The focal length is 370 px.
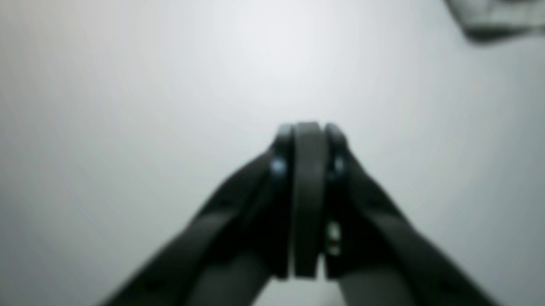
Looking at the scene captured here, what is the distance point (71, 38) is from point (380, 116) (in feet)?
0.731

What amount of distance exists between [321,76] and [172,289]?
0.196 m

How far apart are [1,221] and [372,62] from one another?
0.899 feet

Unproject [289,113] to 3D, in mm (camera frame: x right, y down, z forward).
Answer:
(12, -25, 239)

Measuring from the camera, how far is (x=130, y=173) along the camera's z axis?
0.839 feet

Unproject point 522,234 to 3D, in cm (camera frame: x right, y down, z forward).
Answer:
(14.5, 4.7, 20.0)

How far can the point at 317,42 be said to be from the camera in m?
0.242

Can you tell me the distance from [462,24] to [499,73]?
38 millimetres

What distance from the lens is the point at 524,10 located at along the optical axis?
0.218 metres

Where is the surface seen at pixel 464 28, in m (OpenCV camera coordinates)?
(0.120, -0.077, 0.224)

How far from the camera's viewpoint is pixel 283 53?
0.245 metres

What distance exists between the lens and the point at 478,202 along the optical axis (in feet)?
0.682

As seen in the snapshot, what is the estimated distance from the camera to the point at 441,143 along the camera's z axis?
0.217 m

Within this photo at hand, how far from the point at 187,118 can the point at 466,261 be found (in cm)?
19.5

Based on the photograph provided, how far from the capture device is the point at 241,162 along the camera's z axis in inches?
9.51

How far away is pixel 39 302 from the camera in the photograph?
9.97 inches

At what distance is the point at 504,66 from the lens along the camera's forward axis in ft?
0.708

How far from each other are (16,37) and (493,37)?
32.8 cm
